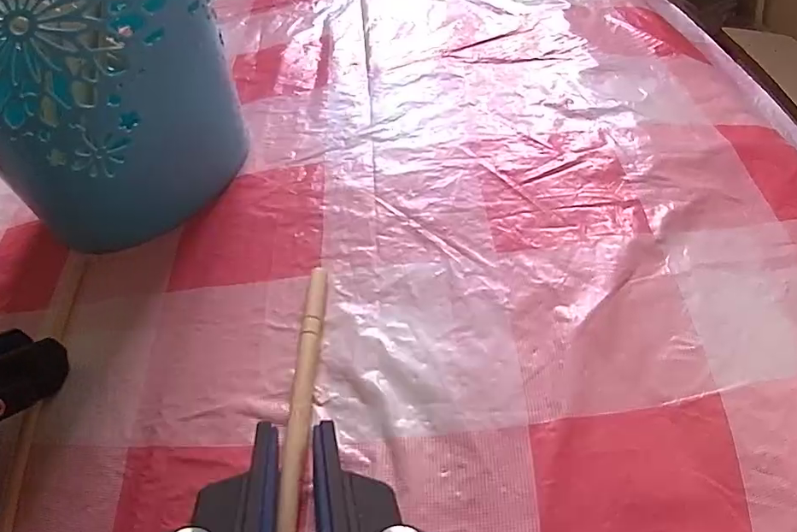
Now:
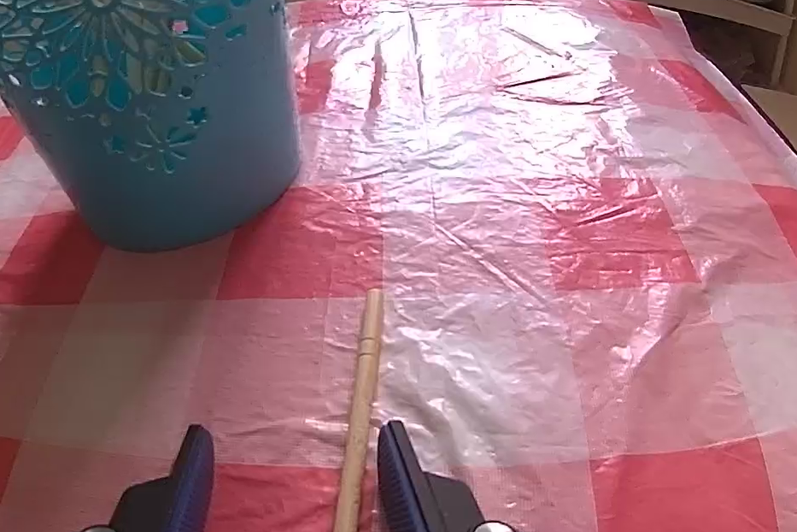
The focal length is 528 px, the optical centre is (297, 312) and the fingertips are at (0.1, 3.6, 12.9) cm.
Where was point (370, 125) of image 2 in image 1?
[315, 105]
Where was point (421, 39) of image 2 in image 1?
[370, 13]
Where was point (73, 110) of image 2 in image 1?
[13, 131]
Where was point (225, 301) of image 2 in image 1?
[174, 293]
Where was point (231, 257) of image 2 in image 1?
[180, 250]
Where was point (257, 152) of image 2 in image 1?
[198, 146]
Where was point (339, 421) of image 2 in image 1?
[277, 399]
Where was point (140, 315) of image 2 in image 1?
[100, 313]
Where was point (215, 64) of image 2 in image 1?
[138, 70]
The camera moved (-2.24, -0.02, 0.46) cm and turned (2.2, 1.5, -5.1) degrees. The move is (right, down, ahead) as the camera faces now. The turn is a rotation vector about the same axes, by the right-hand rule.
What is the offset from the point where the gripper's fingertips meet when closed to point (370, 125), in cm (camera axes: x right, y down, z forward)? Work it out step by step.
Same point in image 1: (315, 105)
Lens distortion: small
With the camera's turn undone = (315, 105) rotated by (-2.2, -1.5, 5.1) degrees = (318, 130)
Shift in x = 318 - 370 = -52 px
Pixels from centre = 318 - 297 = 21 px
Depth = (focal length * move right - pixels from centre * move ahead) / shift = (528 * (-2.24) - 21 * 0.46) / (-52) = (-1182.72 - 9.66) / (-52) = -1192.38 / (-52) = 22.9 cm
Right of the camera: about 3.3 cm
Down from the camera: about -8.5 cm
From the fingertips = (right, down, depth) - fingertips = (3.3, -8.5, 22.9) - (0.1, 3.6, 12.9) = (3.2, -12.1, 10.0) cm
Between the fingers? no
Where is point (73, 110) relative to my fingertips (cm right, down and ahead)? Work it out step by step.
Same point in image 1: (13, 131)
Lens distortion: too large to triangulate
Depth: about 14.2 cm
Right of the camera: about -6.9 cm
Down from the camera: about -6.1 cm
From the fingertips = (right, down, depth) - fingertips = (-6.9, -6.1, 14.2) - (0.1, 3.6, 12.9) = (-7.0, -9.7, 1.3) cm
Between the fingers? no
